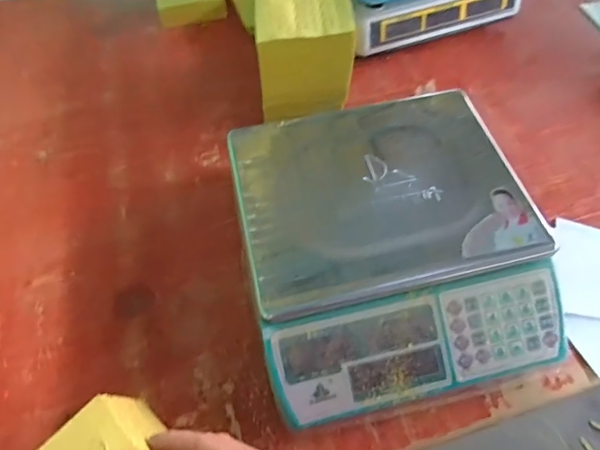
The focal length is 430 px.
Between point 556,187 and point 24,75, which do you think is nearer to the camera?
point 556,187

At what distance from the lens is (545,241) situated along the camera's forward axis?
0.418m

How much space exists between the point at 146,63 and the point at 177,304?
17.14 inches

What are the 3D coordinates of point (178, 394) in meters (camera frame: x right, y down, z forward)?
(-0.125, 0.173, 0.455)

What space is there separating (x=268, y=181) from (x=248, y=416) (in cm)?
24.2

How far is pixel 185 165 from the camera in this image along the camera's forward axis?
1.942ft

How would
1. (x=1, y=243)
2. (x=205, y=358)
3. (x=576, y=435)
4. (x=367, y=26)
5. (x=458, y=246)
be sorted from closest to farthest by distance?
1. (x=458, y=246)
2. (x=205, y=358)
3. (x=1, y=243)
4. (x=367, y=26)
5. (x=576, y=435)

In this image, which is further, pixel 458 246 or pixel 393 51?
pixel 393 51

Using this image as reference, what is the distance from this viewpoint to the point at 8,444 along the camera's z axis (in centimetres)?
43.2

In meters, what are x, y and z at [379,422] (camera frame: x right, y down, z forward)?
(0.080, 0.195, 0.441)

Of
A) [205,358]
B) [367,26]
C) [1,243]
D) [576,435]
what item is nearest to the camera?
[205,358]

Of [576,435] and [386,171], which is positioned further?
[576,435]

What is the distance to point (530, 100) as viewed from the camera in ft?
2.081

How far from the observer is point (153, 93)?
0.671m

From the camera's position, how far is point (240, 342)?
1.571 ft

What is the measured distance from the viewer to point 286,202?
1.517 feet

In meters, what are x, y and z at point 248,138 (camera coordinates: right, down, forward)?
(-0.059, -0.100, 0.483)

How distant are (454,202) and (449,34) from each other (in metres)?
0.399

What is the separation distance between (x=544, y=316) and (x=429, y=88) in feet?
1.257

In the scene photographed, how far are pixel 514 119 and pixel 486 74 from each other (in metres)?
0.106

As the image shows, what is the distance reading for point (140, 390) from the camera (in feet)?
1.490

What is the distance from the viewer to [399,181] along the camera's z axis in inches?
17.79

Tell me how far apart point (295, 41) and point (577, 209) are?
1.371ft
